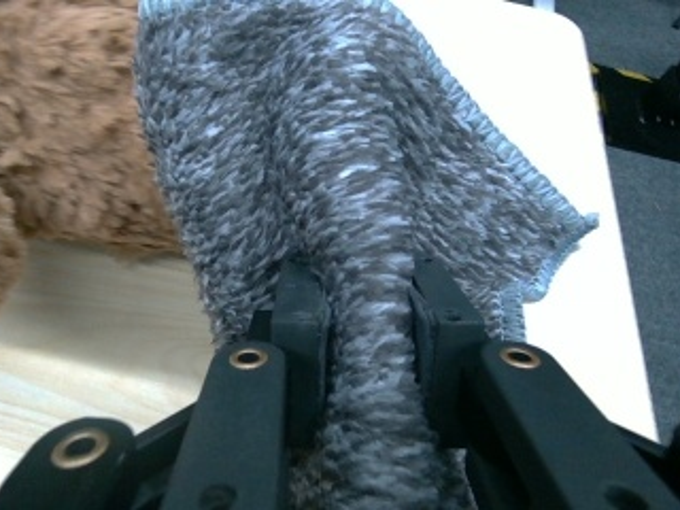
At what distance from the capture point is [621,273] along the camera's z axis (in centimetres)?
26.3

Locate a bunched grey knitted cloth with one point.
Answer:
[345, 137]

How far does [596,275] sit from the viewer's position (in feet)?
0.851

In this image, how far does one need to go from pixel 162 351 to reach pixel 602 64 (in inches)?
67.68

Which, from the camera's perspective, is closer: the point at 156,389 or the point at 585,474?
the point at 585,474

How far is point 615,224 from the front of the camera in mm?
280

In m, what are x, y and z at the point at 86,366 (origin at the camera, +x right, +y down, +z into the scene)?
(-0.108, 0.048, 0.191)

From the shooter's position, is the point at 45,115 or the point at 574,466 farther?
the point at 45,115

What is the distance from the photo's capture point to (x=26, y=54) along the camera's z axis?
0.523 ft

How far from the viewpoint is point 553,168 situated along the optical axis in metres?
0.294

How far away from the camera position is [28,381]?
18.4cm

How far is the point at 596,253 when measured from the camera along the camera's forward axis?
267 mm

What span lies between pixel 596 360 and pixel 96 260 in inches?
9.78

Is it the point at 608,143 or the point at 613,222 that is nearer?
the point at 613,222

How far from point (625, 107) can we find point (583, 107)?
1.284 metres

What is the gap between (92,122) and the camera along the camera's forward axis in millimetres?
164

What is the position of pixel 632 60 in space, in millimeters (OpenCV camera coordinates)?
(951, -635, 1548)

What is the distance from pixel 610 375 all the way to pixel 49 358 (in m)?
0.259
